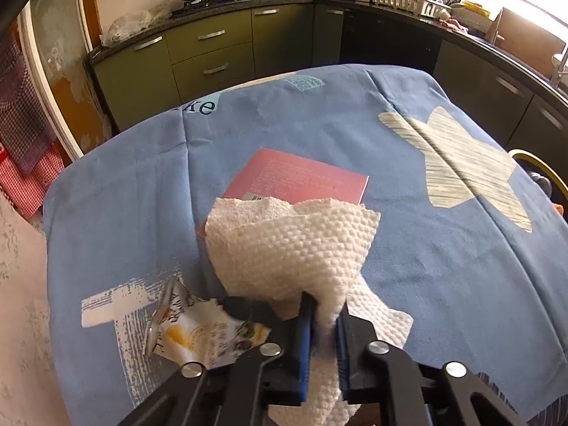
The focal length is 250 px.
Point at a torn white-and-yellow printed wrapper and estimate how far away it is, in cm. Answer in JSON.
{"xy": [198, 331], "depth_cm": 11.4}
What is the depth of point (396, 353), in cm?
7.1
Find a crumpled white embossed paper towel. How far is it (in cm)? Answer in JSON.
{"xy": [292, 251], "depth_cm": 10.5}
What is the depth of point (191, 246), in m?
0.180
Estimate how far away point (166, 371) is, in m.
0.130
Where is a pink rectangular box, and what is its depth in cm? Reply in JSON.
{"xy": [296, 177], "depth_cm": 14.4}
